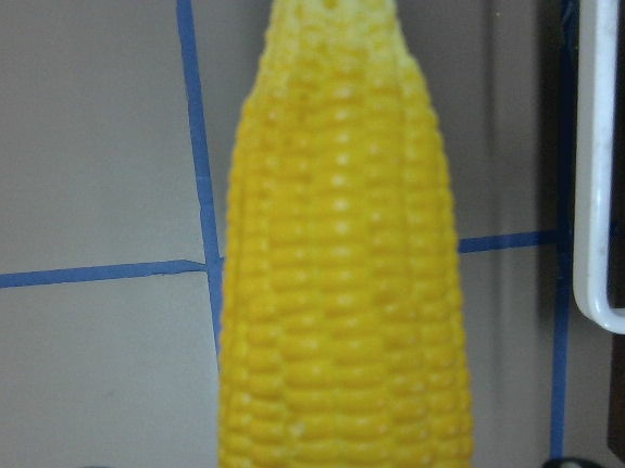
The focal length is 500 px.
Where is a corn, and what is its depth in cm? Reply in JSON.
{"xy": [346, 401], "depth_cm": 8.8}
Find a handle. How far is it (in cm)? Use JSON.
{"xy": [587, 200], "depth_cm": 22.4}
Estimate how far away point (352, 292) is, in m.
0.09
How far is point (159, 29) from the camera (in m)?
0.33
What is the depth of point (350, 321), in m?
0.09
